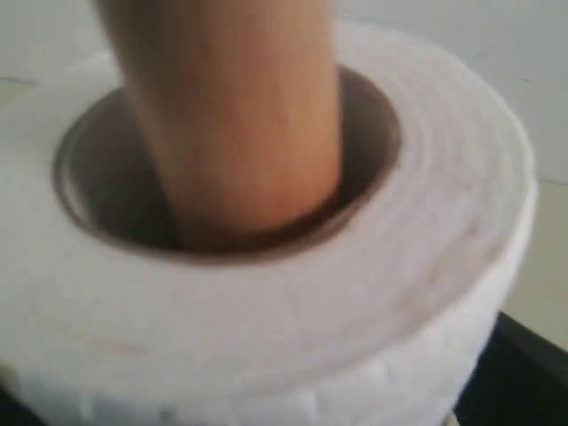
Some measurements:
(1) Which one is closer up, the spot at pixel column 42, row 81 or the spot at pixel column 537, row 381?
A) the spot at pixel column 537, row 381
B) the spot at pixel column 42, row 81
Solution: A) the spot at pixel column 537, row 381
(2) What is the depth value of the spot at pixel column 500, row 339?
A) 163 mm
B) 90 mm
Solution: B) 90 mm
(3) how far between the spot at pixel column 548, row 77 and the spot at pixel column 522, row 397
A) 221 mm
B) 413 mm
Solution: B) 413 mm
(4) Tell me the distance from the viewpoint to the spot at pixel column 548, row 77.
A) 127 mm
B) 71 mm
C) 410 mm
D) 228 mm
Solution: C) 410 mm
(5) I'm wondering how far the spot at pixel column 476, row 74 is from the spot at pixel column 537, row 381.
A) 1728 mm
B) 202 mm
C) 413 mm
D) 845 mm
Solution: C) 413 mm
